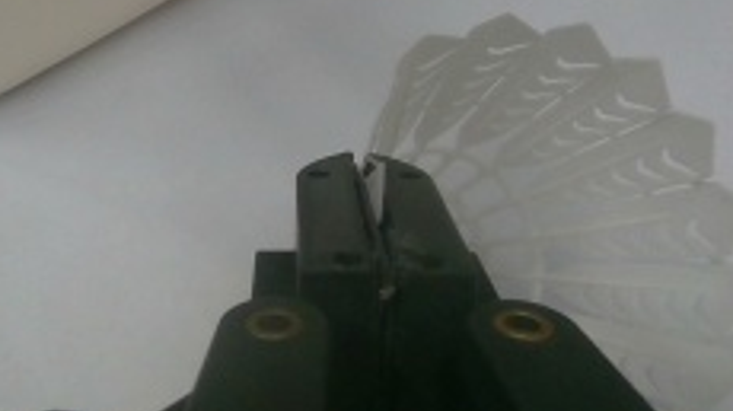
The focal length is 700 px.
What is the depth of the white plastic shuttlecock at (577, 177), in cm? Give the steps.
Real size ≈ 9.8 cm
Endpoints: (451, 39), (732, 347)
Apparent size = √((732 - 451)² + (347 - 39)²) = 417 px
Depth = focal length · real size / apparent size = 700 · 9.8 / 417 = 16.5 cm
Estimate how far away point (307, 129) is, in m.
0.197
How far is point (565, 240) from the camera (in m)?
0.157
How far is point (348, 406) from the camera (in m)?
0.080
